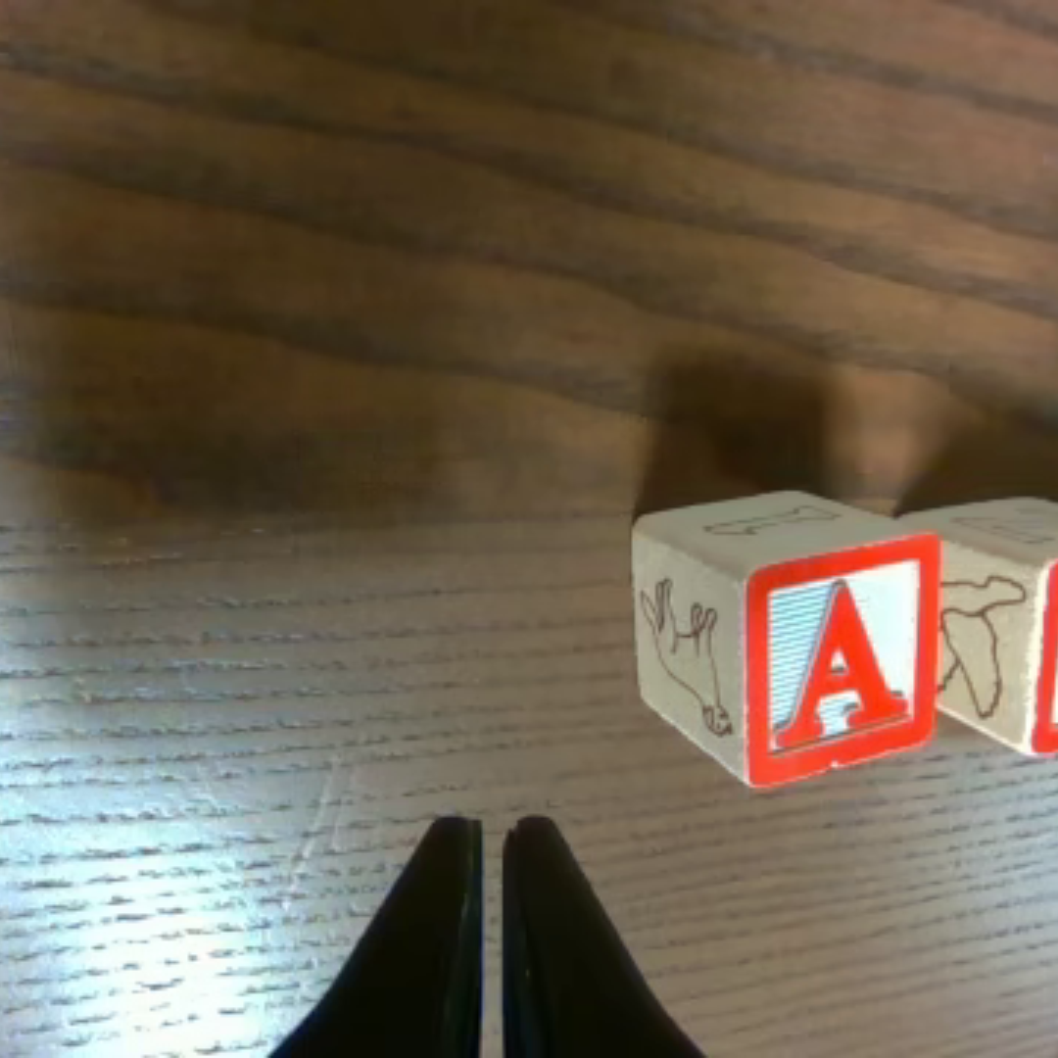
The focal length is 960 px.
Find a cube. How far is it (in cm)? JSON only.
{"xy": [783, 577], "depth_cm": 11.5}
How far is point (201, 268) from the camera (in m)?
0.114
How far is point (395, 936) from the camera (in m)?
0.068
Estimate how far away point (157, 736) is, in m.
0.125
